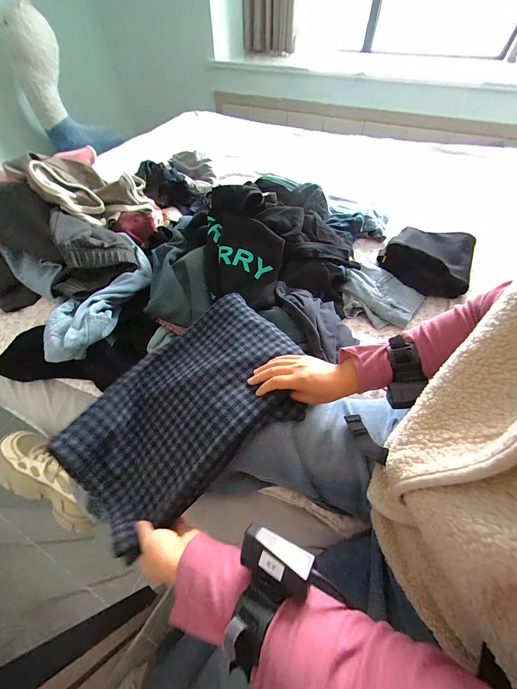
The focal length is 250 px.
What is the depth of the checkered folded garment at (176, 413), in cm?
43.8
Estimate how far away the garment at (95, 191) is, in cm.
75.0
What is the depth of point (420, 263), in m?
0.706
